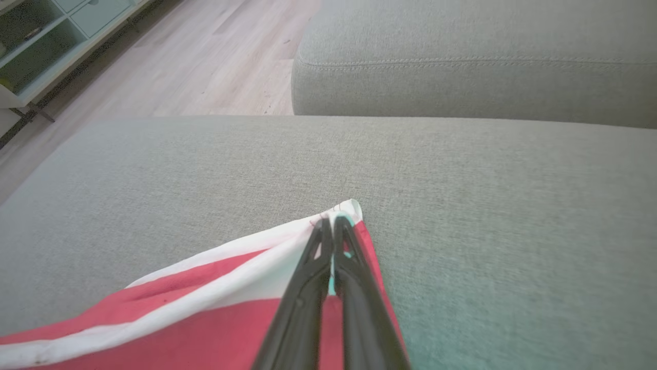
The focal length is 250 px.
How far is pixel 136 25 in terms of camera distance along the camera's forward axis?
2029 millimetres

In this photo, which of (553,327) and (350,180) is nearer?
(553,327)

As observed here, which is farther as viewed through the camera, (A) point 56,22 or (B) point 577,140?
(A) point 56,22

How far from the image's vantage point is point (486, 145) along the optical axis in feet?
0.628

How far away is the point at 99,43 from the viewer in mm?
1579

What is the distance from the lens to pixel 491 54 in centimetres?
31.2

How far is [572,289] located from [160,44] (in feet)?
7.769

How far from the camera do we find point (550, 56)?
290mm

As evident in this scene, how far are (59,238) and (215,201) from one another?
19.8 cm

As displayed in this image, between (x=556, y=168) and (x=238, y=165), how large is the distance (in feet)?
0.836

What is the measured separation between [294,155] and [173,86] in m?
1.423

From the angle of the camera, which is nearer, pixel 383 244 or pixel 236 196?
pixel 383 244

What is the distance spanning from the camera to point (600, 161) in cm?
16.2

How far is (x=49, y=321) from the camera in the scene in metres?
0.202

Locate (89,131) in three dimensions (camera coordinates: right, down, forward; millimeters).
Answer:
(-396, -121, 403)

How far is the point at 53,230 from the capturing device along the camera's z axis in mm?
272

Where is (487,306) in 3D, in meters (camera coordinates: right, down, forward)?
(0.083, 0.053, 0.130)
